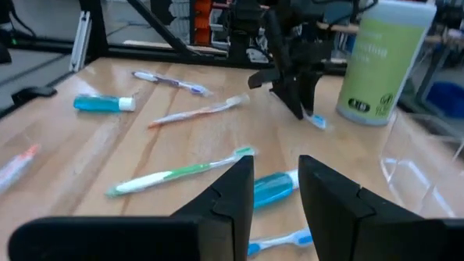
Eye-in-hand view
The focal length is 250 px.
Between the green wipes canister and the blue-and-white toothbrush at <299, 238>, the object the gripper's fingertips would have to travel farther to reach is the green wipes canister.
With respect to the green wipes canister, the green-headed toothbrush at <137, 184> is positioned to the left in the frame.
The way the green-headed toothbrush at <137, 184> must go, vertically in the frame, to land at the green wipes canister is up.
